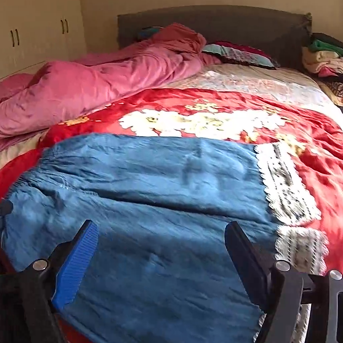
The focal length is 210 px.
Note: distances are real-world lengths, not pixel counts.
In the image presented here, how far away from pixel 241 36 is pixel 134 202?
6.553 feet

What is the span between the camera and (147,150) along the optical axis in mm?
395

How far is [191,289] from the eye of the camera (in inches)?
7.32

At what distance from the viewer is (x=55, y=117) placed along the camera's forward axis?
1.842ft

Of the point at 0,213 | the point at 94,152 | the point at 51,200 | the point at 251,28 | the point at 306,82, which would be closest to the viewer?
the point at 0,213

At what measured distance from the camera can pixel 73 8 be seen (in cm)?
193.6

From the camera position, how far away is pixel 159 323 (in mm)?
162

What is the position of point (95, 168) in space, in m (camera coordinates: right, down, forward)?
(-0.135, -0.006, 0.346)

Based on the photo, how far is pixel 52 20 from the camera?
1742 millimetres

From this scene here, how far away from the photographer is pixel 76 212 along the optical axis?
26.9cm

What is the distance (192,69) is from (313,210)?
1.076 meters

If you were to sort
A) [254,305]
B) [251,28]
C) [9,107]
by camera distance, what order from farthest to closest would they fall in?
[251,28], [9,107], [254,305]

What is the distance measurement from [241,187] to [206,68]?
123.0cm

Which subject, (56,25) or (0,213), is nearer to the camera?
(0,213)

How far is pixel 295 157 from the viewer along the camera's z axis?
1.165ft

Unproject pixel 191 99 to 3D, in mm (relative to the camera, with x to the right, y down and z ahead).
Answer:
(68, -240, 652)

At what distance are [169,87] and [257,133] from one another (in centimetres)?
53.3

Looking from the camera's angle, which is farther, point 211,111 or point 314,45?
point 314,45

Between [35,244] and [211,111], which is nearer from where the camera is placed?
[35,244]

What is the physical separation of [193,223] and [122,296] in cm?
12.3

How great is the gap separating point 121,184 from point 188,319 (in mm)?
210

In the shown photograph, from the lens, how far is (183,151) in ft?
1.262

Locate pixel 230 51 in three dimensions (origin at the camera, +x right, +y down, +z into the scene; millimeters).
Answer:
(502, -996, 1440)
